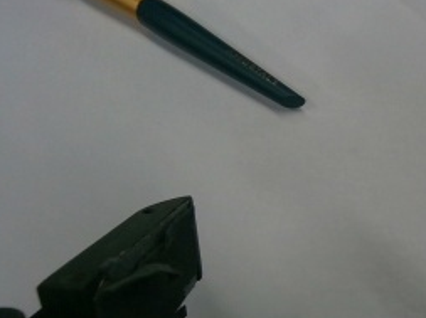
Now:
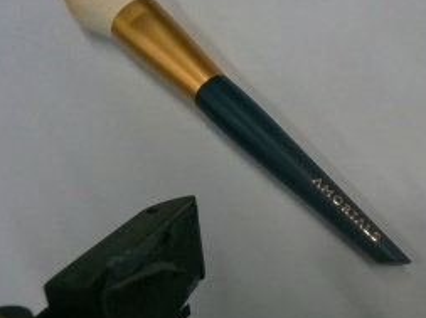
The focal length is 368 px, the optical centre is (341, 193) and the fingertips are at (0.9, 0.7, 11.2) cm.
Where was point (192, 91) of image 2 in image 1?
[132, 9]
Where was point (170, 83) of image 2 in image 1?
[114, 6]
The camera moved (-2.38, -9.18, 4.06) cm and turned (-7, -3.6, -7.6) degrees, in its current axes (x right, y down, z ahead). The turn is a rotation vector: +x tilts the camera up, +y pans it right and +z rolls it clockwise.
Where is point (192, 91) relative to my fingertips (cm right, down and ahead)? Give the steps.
Same point in image 1: (132, 9)
Lens distortion: small
Corrected for the turn = (132, 9) rotated by (7, 3.6, 7.6) degrees = (177, -70)
Disparity in y = -70 - 91 = -161 px
Pixels from centre = -70 - 193 = -263 px
Depth = (focal length × move down - pixels from centre × move ahead) / disparity = (368 × (-9.18) - (-263) × 4.06) / (-161) = (-3378.24 - (-1067.78)) / (-161) = -2310.46 / (-161) = 14.4 cm
Right of the camera = (x - centre x) × depth / focal length = (192 - 341) × 14.4 / 368 = -5.8 cm
Down from the camera = (y - centre y) × depth / focal length = (91 - 193) × 14.4 / 368 = -4.0 cm
Offset = (right, down, depth) - fingertips = (-5.8, -4.0, 14.4) - (0.9, 0.7, 11.2) = (-6.7, -4.7, 3.2) cm
Would closing now pinch that exact spot? no
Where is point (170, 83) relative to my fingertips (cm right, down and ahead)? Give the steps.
Same point in image 1: (114, 6)
Lens distortion: small
Corrected for the turn = (114, 6) rotated by (7, 3.6, 7.6) degrees = (159, -76)
Disparity in y = -76 - 83 = -159 px
Pixels from centre = -76 - 193 = -269 px
Depth = (focal length × move down - pixels from centre × move ahead) / disparity = (368 × (-9.18) - (-269) × 4.06) / (-159) = (-3378.24 - (-1092.14)) / (-159) = -2286.1 / (-159) = 14.4 cm
Right of the camera = (x - centre x) × depth / focal length = (170 - 341) × 14.4 / 368 = -6.7 cm
Down from the camera = (y - centre y) × depth / focal length = (83 - 193) × 14.4 / 368 = -4.3 cm
Offset = (right, down, depth) - fingertips = (-6.7, -4.3, 14.4) - (0.9, 0.7, 11.2) = (-7.6, -5.0, 3.2) cm
Would closing now pinch that exact spot? no
